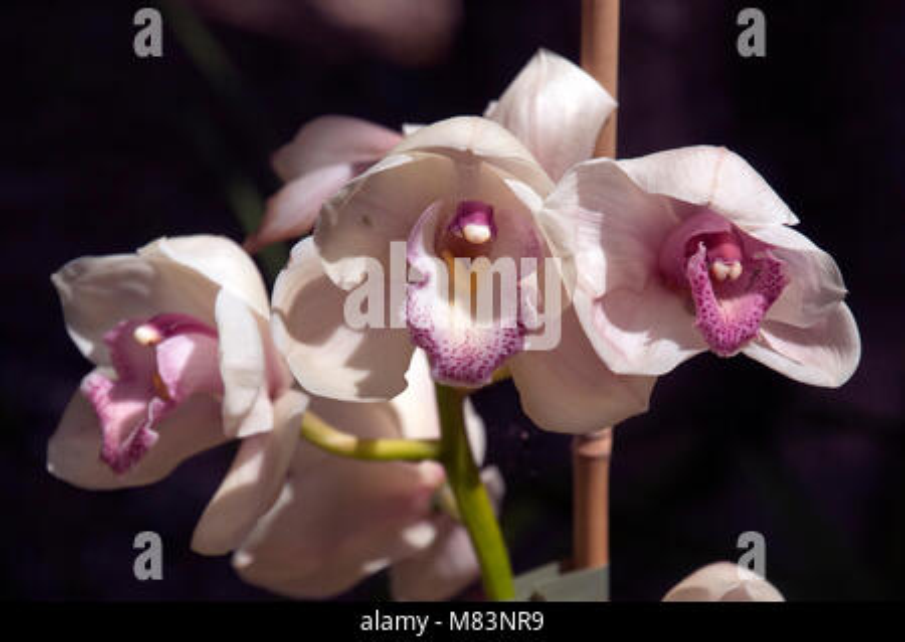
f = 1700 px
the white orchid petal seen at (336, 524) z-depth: 0.446 m.
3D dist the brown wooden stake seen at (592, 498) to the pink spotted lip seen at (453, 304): 0.079 m.
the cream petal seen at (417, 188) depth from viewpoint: 0.369 m.
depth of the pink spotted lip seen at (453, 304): 0.357 m.
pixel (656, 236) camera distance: 0.369 m.
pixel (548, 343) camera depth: 0.356 m.
